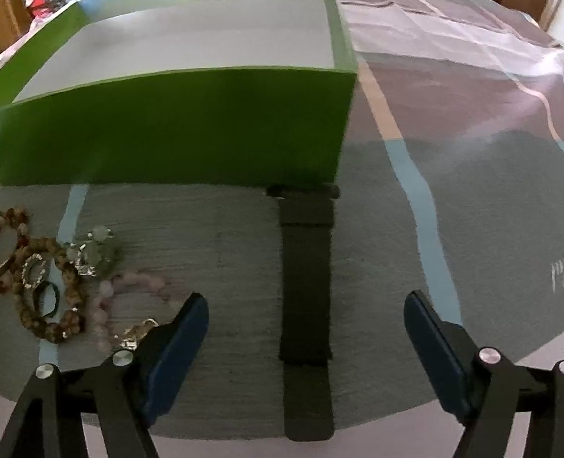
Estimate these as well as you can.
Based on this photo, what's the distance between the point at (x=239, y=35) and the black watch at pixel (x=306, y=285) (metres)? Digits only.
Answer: 0.251
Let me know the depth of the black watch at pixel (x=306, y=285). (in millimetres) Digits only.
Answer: 121
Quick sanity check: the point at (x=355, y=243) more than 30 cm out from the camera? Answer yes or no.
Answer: No.
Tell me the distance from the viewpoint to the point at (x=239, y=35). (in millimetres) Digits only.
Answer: 248
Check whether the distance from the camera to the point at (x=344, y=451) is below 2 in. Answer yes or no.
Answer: No.
